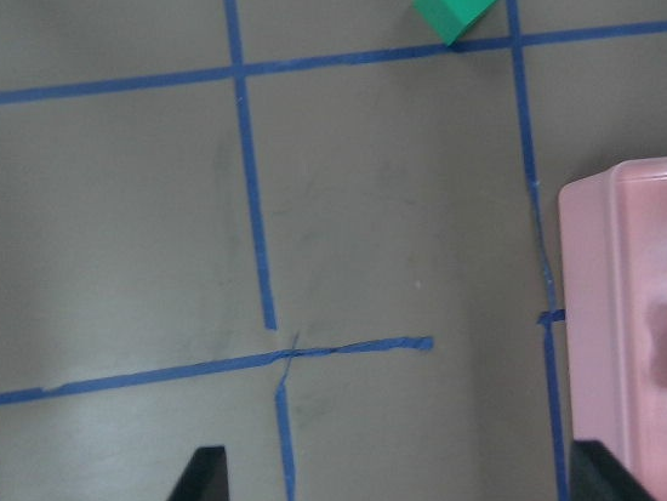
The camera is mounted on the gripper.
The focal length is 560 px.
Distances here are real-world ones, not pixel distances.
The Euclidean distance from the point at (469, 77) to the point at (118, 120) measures 29.0cm.
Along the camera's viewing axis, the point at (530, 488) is 48.7cm out.
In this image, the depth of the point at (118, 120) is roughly 45.8cm.
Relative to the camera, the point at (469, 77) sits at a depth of 47.0cm.
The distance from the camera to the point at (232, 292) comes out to 46.8cm.
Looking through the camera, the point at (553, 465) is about 48.7cm away.
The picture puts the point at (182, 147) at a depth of 46.1cm.
